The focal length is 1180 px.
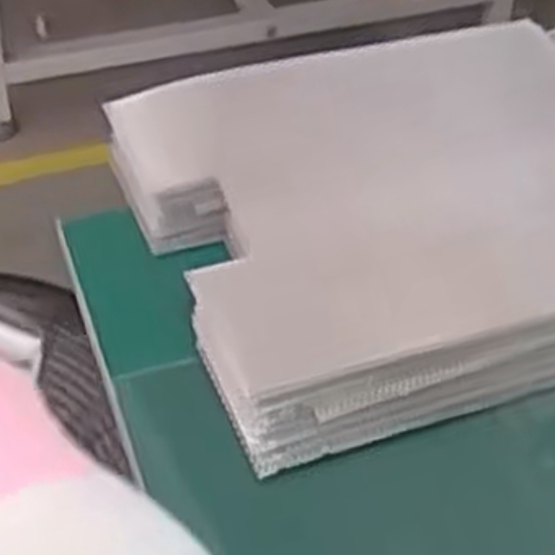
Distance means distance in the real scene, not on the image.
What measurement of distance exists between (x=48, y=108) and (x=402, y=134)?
1.238m

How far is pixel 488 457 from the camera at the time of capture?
112.8 cm

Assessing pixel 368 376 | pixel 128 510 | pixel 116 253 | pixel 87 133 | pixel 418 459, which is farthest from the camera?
pixel 87 133

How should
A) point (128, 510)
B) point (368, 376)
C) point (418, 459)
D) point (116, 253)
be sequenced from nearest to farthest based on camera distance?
point (128, 510) < point (368, 376) < point (116, 253) < point (418, 459)

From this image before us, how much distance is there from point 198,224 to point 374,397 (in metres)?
0.169

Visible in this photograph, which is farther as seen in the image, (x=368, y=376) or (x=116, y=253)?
(x=116, y=253)

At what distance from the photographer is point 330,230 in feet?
2.381

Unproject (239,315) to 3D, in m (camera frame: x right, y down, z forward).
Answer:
(-0.022, 0.022, 0.689)

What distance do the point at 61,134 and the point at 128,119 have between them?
3.893 ft

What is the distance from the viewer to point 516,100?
78.1cm

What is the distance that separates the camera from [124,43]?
1.921 metres

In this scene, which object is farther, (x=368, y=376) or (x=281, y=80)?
(x=281, y=80)

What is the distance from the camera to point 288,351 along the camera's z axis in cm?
69.3

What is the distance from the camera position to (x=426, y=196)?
74.2 centimetres

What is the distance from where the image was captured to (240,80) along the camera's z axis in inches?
31.41

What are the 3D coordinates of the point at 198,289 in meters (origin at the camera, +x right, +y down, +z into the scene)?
(-0.045, 0.007, 0.684)

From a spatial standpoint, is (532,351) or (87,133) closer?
(532,351)

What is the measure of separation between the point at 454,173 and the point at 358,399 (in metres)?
0.188

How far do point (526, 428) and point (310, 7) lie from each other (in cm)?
102.4

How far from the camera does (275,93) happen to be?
0.790 m

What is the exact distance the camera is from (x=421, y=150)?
0.761m

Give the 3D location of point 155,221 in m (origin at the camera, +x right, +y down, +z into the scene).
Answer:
(-0.075, -0.035, 0.735)

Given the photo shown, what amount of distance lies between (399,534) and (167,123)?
53.3cm
